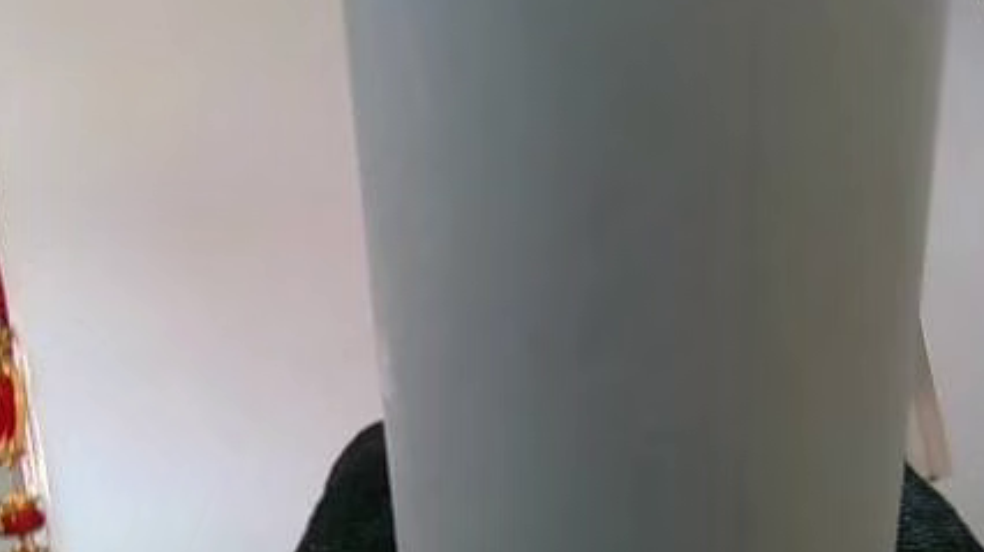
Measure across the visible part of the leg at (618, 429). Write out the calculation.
True size ≈ 3.3 cm
Edges: (386, 429), (904, 429)
Size in the image = 904 - 386 = 518 px
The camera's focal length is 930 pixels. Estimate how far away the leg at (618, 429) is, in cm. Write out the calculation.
Depth = focal length · true size / size in the image = 930 · 3.3 / 518 = 5.9 cm
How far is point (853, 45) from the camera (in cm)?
6.2
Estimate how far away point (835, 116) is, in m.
0.062
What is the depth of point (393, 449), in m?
0.060
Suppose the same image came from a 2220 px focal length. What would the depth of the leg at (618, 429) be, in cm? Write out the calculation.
Depth = focal length · true size / size in the image = 2220 · 3.3 / 518 = 14.1 cm
